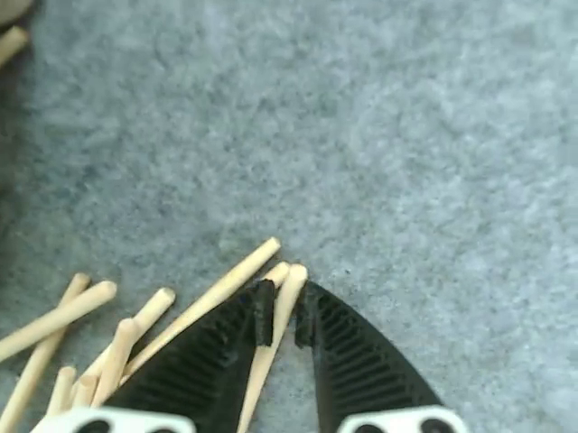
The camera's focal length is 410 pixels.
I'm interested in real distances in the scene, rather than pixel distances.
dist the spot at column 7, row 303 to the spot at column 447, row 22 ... 0.152 meters
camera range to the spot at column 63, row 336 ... 0.133 meters
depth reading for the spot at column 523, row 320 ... 0.120 meters
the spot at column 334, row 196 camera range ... 0.112 meters
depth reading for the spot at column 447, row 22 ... 0.096 meters
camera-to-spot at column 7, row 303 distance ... 0.131 meters
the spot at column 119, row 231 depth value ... 0.120 meters
